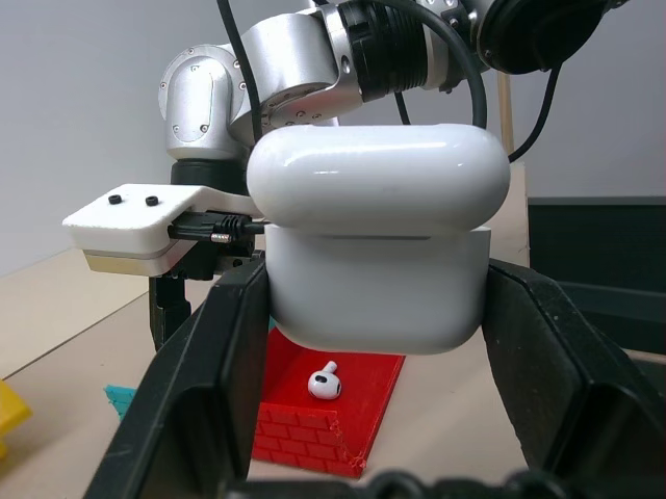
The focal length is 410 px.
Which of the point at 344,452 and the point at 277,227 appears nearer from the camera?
the point at 277,227

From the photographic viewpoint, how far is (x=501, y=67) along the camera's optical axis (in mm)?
224

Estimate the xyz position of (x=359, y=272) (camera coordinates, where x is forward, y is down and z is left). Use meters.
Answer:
(0.086, 0.005, -0.005)

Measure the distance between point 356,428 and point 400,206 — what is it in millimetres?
155

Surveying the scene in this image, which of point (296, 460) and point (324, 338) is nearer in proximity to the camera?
point (324, 338)

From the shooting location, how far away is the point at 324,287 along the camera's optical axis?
0.288ft

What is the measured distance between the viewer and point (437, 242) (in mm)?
84

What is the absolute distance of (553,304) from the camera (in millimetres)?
70

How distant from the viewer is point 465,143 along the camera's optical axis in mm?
68

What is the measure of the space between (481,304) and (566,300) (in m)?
0.020

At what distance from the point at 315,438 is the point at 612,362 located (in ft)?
0.451

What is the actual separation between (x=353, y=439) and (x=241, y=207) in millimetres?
124

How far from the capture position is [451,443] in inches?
6.98

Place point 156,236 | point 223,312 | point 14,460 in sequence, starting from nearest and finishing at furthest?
point 223,312, point 156,236, point 14,460

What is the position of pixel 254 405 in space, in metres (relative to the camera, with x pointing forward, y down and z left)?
(0.079, 0.030, 0.015)

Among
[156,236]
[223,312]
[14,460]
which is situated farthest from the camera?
[14,460]

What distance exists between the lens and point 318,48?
0.222 m

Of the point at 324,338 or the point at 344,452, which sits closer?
the point at 324,338

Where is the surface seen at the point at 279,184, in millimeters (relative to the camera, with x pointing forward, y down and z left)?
(72, -12, 10)

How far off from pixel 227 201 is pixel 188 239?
38mm

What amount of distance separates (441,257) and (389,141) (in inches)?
1.08

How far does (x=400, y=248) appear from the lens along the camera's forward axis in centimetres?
8.5

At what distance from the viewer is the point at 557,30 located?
209mm
